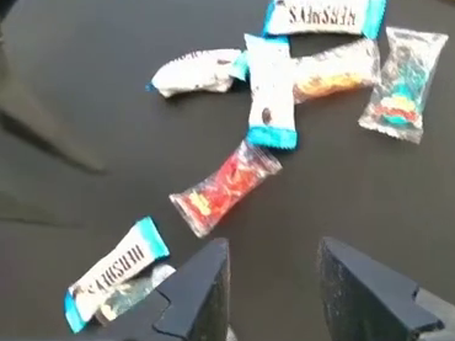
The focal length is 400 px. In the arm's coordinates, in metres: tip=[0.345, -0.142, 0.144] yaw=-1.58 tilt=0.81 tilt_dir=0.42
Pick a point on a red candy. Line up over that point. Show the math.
Red candy: pixel (207, 200)
Spot straight below the gripper: (359, 297)
Gap right in the image ≈ -0.100 m
Gap up in the image ≈ 0.071 m
Image right, in the arm's axes = (cos(yaw), sin(yaw)) = (cos(-1.58), sin(-1.58)) = (-0.009, -1.000)
Image up, in the arm's axes = (-sin(yaw), cos(yaw)) = (1.000, -0.009)
Move = gap right · image right + gap up · image up = -0.100 · (-0.009, -1.000) + 0.071 · (1.000, -0.009) = (0.072, 0.099) m
Target = tip + move = (0.345, -0.142) + (0.072, 0.099) = (0.417, -0.043) m
Distance to move = √(0.072² + 0.099²) = 0.122 m
Lined up before the move (within 0.02 m)? 0.122 ≥ 0.02, so no
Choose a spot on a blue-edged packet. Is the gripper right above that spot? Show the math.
Blue-edged packet: pixel (338, 12)
Spot straight below the gripper: (359, 297)
Gap right in the image ≈ 0.008 m, ignoring height (the point only appears left of the landing spot because of the viewpoint)
Gap up in the image ≈ 0.195 m
Image right, in the arm's axes = (cos(yaw), sin(yaw)) = (cos(-1.58), sin(-1.58)) = (-0.009, -1.000)
Image up, in the arm's axes = (-sin(yaw), cos(yaw)) = (1.000, -0.009)
Move = gap right · image right + gap up · image up = 0.008 · (-0.009, -1.000) + 0.195 · (1.000, -0.009) = (0.195, -0.010) m
Target = tip + move = (0.345, -0.142) + (0.195, -0.010) = (0.540, -0.152) m
Distance to move = √(0.195² + (-0.010)²) = 0.195 m
Lined up (within 0.02 m)? 0.195 ≥ 0.02, so no
